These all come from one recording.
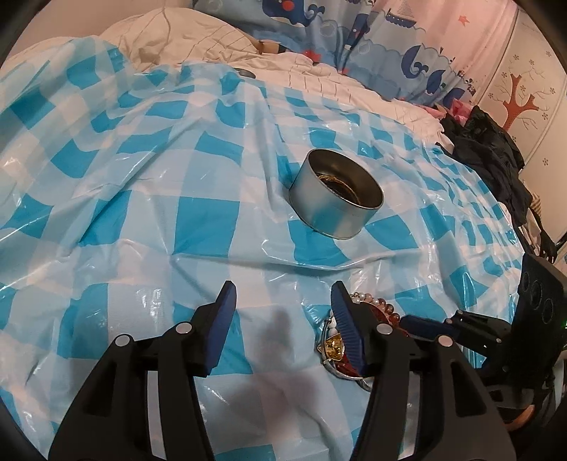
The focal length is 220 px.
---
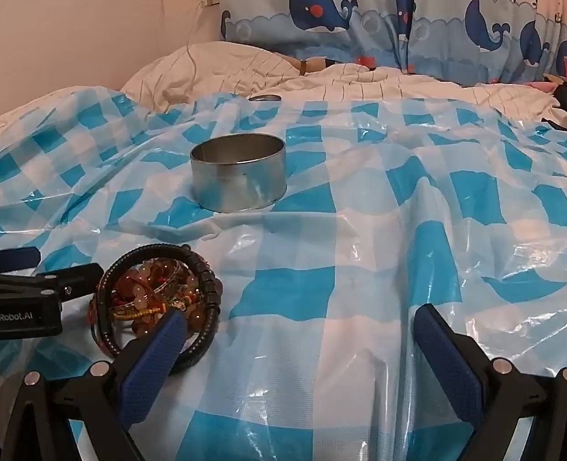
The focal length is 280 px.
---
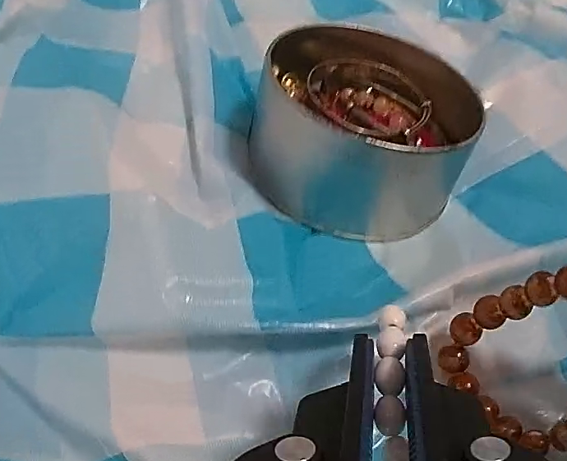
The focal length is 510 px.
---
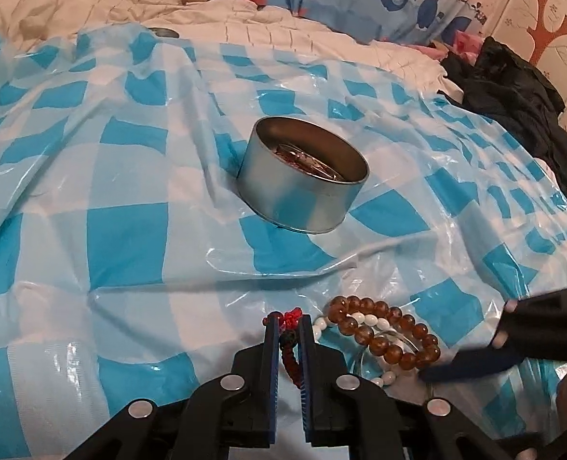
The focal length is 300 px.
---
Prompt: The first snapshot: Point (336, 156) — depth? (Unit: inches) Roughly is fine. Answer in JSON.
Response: {"value_in": 10}

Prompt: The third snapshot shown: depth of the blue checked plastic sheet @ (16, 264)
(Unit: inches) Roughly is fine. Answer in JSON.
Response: {"value_in": 7}

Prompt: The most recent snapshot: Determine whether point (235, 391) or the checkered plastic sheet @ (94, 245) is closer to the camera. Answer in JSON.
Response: {"value": "point (235, 391)"}

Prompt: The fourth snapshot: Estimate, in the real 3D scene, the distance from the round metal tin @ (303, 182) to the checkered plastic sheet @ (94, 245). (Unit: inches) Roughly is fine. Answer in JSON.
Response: {"value_in": 6}

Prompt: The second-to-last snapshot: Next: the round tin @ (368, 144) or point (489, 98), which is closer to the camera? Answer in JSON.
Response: {"value": "round tin @ (368, 144)"}

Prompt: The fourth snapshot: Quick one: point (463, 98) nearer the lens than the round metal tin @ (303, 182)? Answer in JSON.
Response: {"value": false}

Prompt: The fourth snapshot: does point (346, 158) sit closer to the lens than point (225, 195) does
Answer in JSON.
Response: {"value": false}

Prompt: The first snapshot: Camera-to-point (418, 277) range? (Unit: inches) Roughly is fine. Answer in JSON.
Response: {"value_in": 9}

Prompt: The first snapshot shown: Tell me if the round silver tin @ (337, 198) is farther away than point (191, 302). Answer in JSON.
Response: {"value": true}

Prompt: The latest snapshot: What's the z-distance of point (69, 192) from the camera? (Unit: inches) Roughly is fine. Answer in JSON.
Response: {"value_in": 6}

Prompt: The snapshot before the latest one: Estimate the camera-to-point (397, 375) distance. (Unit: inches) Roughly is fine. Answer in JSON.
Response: {"value_in": 4}

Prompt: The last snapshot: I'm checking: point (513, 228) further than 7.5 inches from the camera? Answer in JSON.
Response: {"value": true}

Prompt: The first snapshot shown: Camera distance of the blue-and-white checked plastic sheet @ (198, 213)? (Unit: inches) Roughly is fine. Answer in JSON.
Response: {"value_in": 7}

